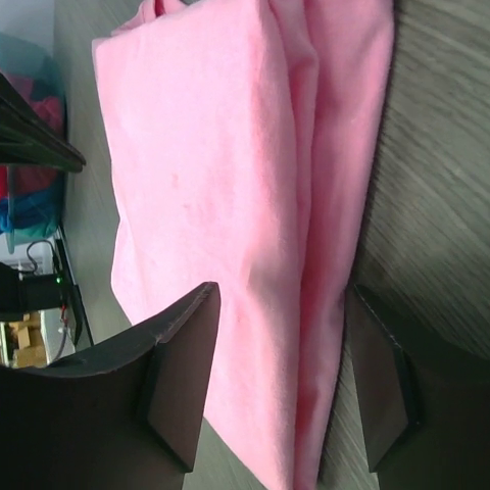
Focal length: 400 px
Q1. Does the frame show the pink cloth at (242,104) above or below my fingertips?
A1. above

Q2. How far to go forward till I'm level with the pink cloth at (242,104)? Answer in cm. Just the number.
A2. 4.2

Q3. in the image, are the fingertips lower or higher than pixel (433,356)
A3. higher

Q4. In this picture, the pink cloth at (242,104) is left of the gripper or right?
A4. left

